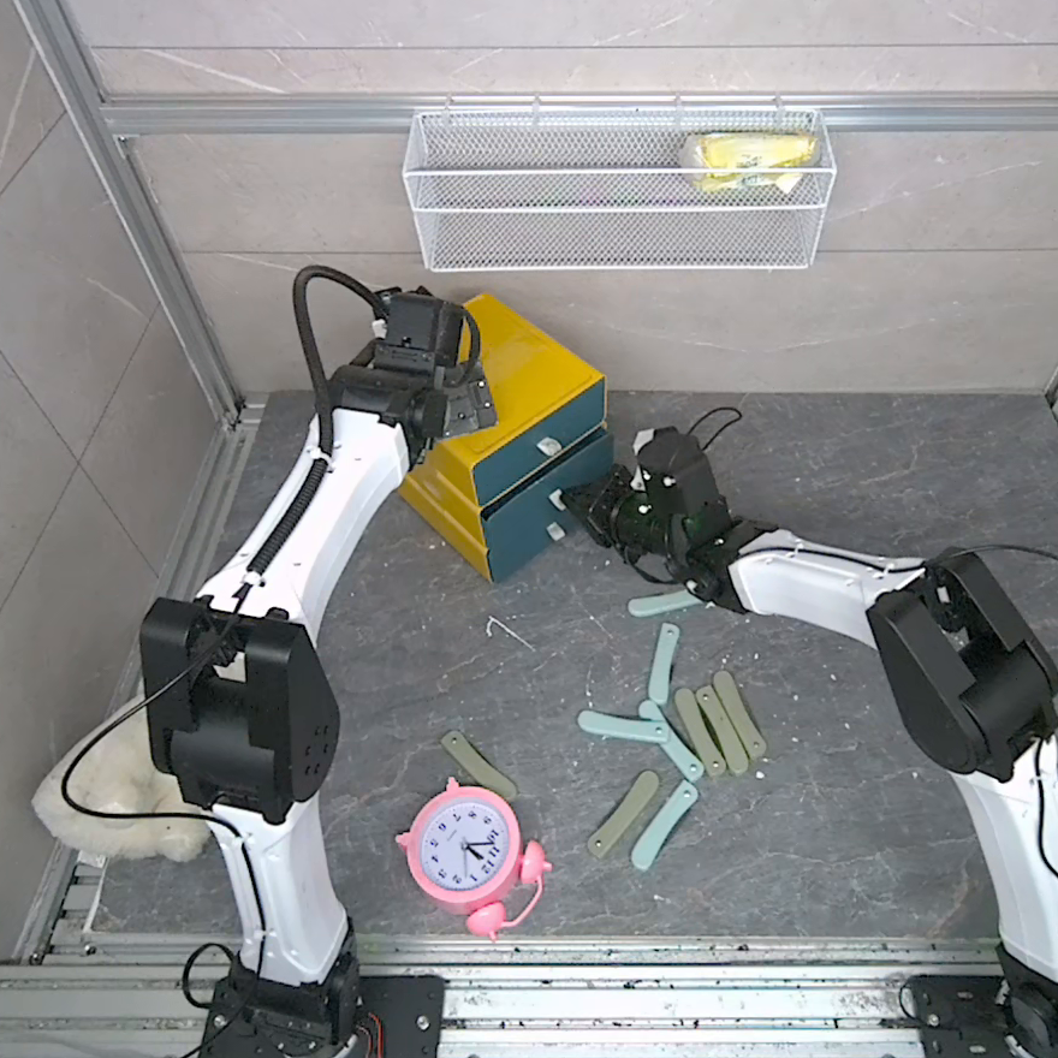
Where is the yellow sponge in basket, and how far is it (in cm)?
(727, 161), 86.5 cm
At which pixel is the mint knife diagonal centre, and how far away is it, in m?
(682, 760), 0.897 m
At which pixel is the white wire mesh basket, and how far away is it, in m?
(682, 189), 0.912 m
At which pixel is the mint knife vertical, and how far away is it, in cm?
(661, 670), 96.3 cm
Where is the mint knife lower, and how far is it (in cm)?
(648, 849), 84.4 cm
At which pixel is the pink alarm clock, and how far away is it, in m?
(467, 847), 0.822 m
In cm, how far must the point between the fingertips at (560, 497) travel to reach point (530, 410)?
12.0
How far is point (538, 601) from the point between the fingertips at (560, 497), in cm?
13.3
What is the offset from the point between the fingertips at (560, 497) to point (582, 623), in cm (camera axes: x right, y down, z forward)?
2.4, 14.6, 2.5
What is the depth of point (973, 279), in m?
1.112
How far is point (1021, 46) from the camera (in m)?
0.899
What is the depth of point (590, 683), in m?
0.958
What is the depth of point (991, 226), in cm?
106.2
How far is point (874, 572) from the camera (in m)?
0.636
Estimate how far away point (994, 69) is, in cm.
91.4
